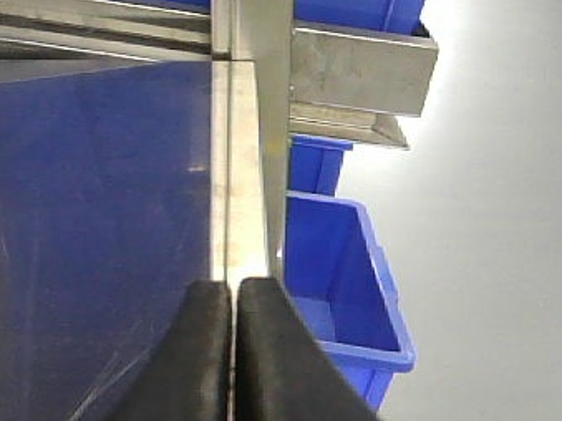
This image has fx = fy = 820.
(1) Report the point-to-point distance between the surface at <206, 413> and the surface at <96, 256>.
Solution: A string stretched from the surface at <206, 413> to the surface at <96, 256> would measure 32.1 centimeters.
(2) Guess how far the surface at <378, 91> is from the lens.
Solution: The surface at <378, 91> sits 71.1 centimeters from the camera.
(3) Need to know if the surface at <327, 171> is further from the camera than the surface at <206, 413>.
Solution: yes
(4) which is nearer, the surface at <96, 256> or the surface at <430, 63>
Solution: Of the surface at <96, 256> and the surface at <430, 63>, nearest the camera position is the surface at <96, 256>.
